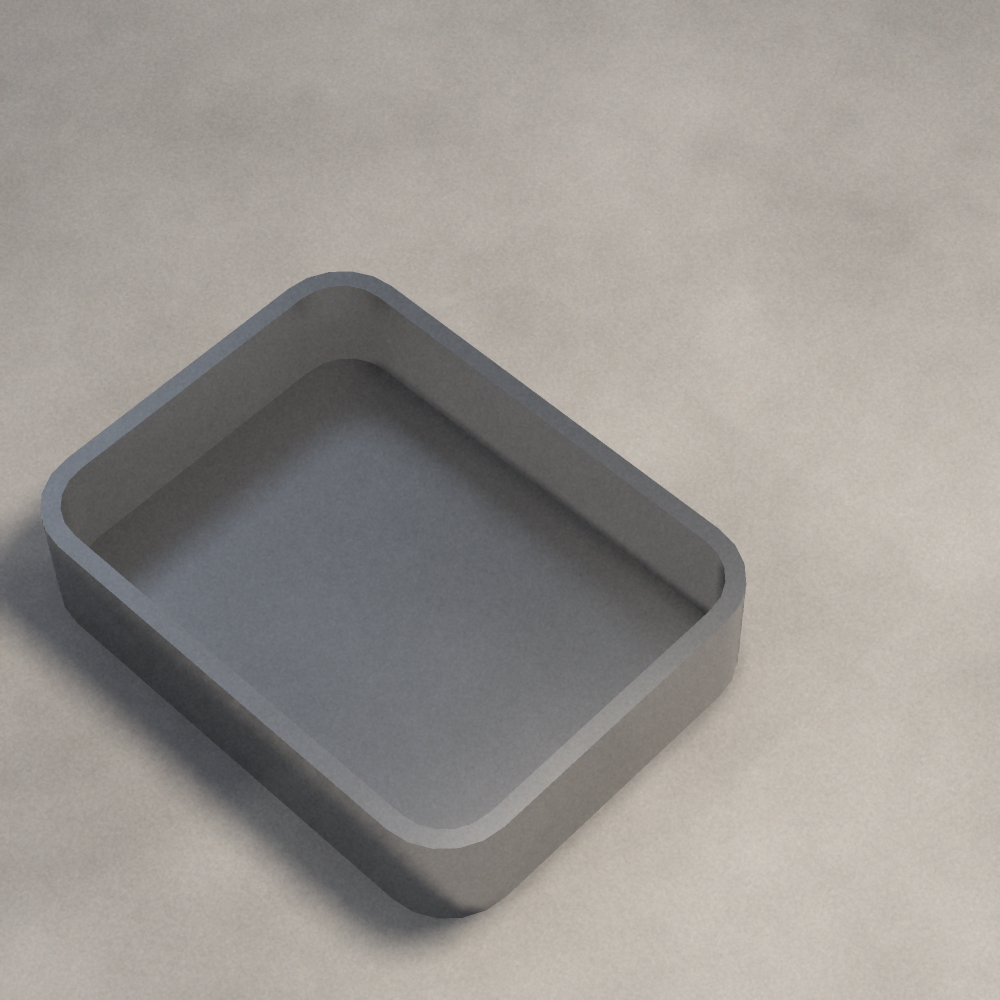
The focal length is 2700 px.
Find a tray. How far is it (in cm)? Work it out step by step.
Location: (396, 588)
Opposite edges: (172, 378), (630, 779)
Size in pixels = √((630 − 172)² + (779 − 378)²) = 609 px
Actual size ≈ 12.5 cm
Depth = focal length × actual size ÷ size in pixels = 2700 × 12.5 ÷ 609 = 55.4 cm
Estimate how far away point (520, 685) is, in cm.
53.8
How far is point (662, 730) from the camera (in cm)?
52.6
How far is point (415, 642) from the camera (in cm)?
54.4
